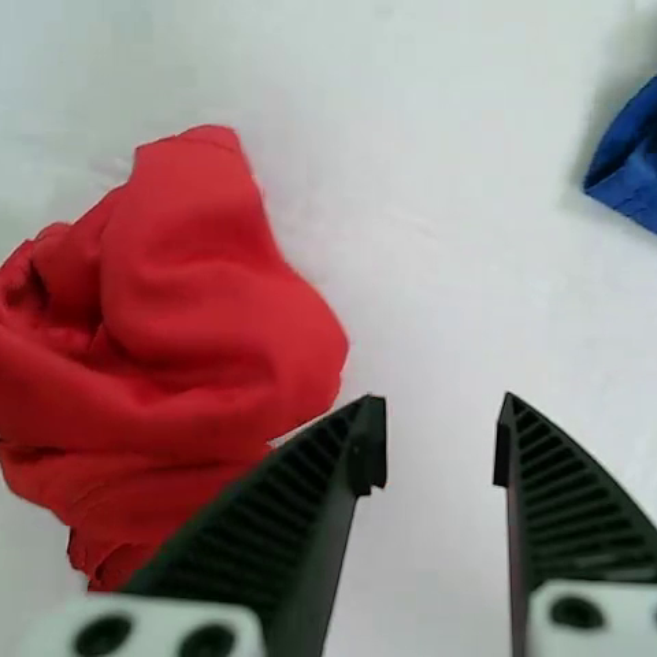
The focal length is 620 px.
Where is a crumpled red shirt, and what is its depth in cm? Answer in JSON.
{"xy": [143, 344], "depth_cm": 21.3}
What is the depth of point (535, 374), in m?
0.246
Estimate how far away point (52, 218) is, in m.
0.279
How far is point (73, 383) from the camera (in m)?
0.213
